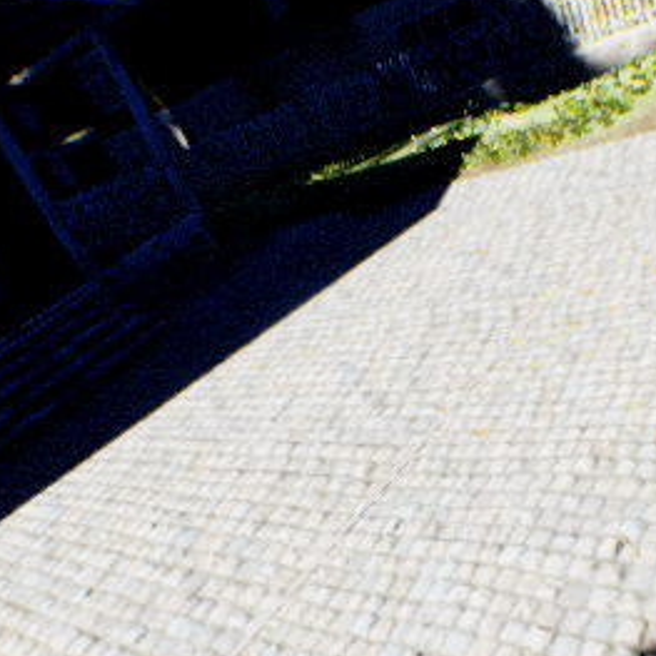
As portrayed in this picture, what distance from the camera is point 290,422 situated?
26.0 ft

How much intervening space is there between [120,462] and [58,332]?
184 inches

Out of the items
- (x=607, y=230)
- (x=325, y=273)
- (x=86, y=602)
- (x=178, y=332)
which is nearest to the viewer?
(x=86, y=602)

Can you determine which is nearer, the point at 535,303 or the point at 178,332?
the point at 535,303

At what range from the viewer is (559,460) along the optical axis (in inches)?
205

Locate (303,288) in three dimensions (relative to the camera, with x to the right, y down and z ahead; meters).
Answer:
(-0.35, -0.50, 12.06)

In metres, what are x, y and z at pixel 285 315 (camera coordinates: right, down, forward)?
(-0.57, -0.10, 11.23)

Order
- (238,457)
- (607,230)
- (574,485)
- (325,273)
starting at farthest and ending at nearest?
(325,273) → (607,230) → (238,457) → (574,485)

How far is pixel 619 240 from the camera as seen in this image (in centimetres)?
826

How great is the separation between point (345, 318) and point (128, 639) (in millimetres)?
5221

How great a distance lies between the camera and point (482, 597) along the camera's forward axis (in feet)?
14.1

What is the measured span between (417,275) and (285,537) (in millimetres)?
4969

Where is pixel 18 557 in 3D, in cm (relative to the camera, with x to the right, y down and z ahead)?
(-313, 234, 794)

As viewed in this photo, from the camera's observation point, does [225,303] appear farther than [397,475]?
Yes

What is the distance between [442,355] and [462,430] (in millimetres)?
1576

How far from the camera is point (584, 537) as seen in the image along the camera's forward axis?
439 cm

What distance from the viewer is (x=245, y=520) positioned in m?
6.53

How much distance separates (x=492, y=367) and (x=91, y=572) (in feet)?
13.1

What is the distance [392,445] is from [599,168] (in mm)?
5942

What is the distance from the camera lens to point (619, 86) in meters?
14.1

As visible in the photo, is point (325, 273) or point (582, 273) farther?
point (325, 273)

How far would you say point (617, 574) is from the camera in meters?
4.03

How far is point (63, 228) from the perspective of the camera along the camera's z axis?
45.5ft
